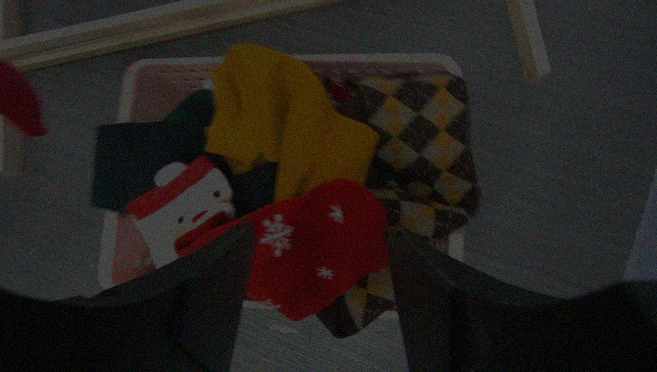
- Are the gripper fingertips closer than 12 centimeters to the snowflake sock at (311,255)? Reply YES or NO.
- YES
